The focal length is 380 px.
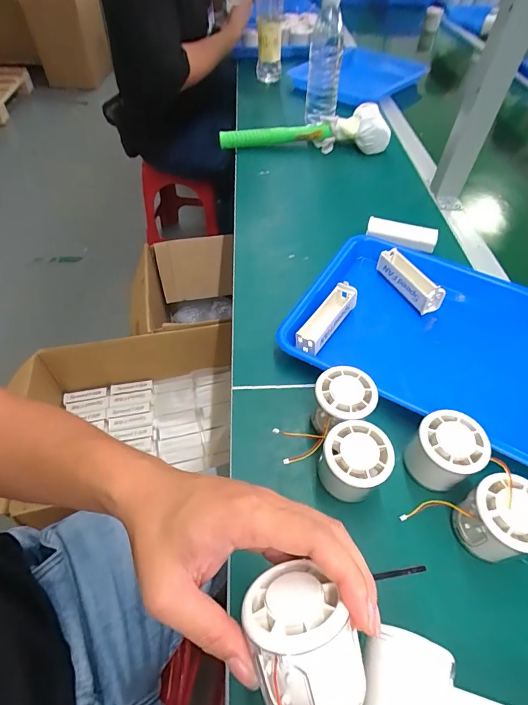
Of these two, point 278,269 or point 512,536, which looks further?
point 278,269

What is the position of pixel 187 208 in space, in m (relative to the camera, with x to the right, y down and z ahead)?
(-0.332, -0.624, 1.648)

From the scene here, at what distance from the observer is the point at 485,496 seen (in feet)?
0.985

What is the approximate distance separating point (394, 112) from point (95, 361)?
3.054 ft

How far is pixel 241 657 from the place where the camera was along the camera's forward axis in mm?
196

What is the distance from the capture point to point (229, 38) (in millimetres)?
876

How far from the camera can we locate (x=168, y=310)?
1194mm

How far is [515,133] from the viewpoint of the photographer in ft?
4.111

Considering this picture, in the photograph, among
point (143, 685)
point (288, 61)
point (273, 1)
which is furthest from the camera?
point (288, 61)

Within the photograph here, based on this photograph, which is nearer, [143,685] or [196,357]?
[143,685]

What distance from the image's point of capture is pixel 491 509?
0.971ft

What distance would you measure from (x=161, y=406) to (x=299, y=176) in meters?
0.606

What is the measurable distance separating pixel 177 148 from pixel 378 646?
126.9 centimetres

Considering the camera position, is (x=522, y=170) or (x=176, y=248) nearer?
(x=176, y=248)

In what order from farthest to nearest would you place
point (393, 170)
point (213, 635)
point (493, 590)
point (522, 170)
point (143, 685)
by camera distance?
point (522, 170) → point (393, 170) → point (143, 685) → point (493, 590) → point (213, 635)

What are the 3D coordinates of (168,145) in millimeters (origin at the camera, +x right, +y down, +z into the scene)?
(-295, -634, 1166)

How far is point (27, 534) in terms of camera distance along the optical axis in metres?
0.470

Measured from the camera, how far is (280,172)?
71.6 centimetres

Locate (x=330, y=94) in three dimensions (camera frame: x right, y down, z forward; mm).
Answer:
(128, -498, 732)

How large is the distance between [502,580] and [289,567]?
8.33 inches

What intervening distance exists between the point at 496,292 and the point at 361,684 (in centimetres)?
45.8

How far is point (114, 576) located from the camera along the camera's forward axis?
425 mm

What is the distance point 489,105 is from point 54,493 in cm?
69.9
